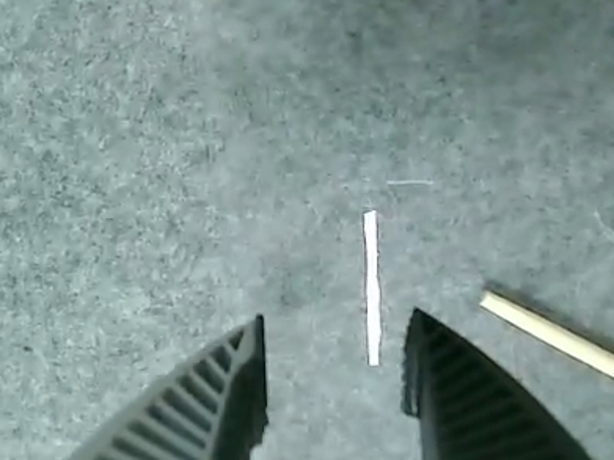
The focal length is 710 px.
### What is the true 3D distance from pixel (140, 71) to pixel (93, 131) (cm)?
~2.1 cm

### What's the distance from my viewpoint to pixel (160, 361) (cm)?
~21.4 cm

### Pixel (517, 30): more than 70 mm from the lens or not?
Yes

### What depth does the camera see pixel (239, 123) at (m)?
~0.187 m

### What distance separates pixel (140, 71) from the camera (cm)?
~18.5 cm

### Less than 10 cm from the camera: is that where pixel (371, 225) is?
No

